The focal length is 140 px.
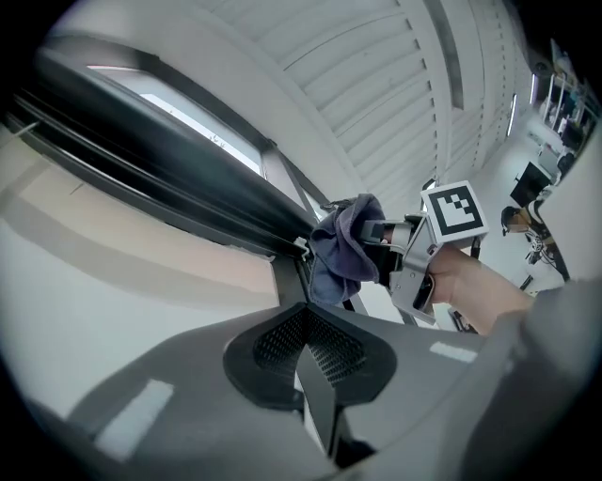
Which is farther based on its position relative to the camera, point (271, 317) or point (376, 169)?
point (376, 169)

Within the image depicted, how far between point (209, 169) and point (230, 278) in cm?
14.2

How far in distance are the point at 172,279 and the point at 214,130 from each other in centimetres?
88.3

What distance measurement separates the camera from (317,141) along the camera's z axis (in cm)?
94.1

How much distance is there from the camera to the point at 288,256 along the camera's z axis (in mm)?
240

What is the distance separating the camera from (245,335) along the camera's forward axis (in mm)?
61

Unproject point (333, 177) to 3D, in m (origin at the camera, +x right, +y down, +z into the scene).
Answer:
(0.284, -0.556, 1.231)

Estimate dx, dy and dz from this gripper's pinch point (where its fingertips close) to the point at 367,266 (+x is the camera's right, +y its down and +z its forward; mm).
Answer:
(70, -18, 51)

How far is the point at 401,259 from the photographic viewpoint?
162mm

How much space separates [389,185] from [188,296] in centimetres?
224.8

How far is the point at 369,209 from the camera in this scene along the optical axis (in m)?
0.189

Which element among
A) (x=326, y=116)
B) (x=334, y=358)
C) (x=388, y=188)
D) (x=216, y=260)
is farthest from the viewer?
(x=388, y=188)

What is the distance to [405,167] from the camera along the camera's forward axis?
61.56 inches

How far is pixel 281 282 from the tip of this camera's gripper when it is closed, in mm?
134

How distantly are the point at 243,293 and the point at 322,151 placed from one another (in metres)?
1.154

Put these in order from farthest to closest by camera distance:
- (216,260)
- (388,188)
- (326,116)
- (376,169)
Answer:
(388,188) → (376,169) → (326,116) → (216,260)

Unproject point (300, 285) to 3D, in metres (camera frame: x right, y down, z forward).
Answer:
(-0.003, 0.074, 0.213)

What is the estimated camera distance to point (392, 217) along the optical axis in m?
2.354

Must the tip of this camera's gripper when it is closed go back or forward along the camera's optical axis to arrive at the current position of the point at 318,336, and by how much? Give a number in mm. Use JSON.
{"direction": "back", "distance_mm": 22}

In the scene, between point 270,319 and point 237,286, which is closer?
point 270,319

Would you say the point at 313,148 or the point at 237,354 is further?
the point at 313,148

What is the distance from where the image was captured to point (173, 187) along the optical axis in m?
0.111

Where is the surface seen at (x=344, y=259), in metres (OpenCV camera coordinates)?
(0.054, 0.028, 0.175)

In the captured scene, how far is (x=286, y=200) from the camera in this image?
198mm

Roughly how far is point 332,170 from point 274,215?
1.186m

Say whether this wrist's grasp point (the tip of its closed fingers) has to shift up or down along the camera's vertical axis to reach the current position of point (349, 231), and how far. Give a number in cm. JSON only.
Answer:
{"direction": "up", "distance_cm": 6.1}

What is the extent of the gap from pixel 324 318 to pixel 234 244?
0.179 metres
